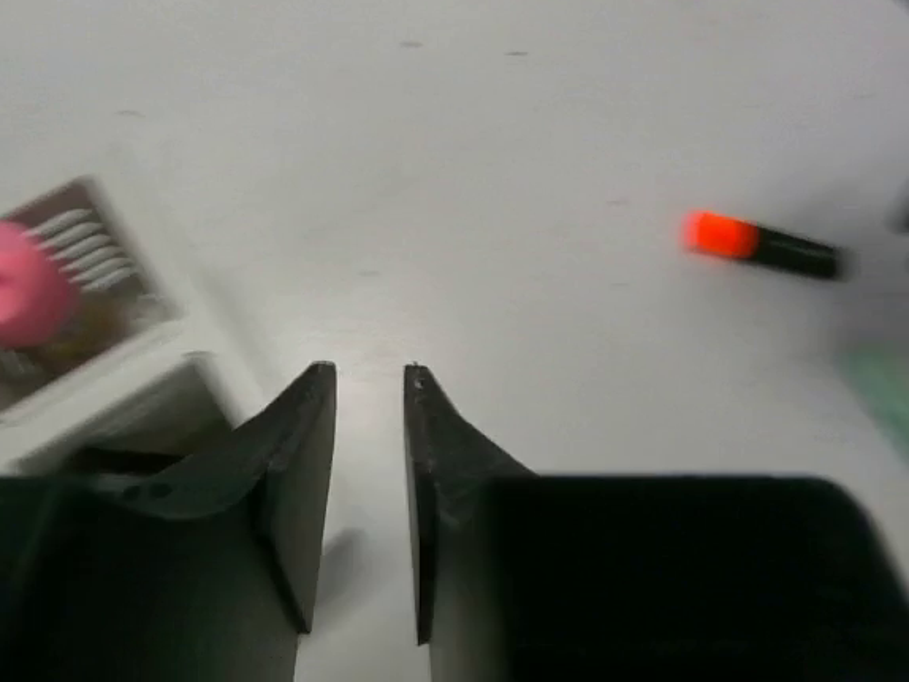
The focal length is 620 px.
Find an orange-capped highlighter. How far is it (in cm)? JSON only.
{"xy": [713, 234], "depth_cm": 40.5}
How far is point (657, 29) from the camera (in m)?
0.478
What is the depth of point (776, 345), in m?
0.393
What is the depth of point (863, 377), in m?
0.389
